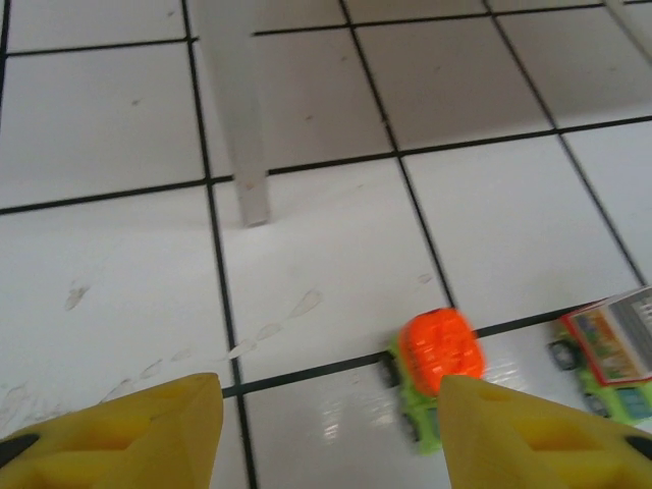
How far across, left or right, is the orange-topped green toy seen at column 438, row 345 from the jaws?
Estimate: 3.8 cm to the right.
Is the gripper going to be short of the orange-topped green toy seen at column 438, row 345 even after moving 2.7 cm in the direction it points?
yes
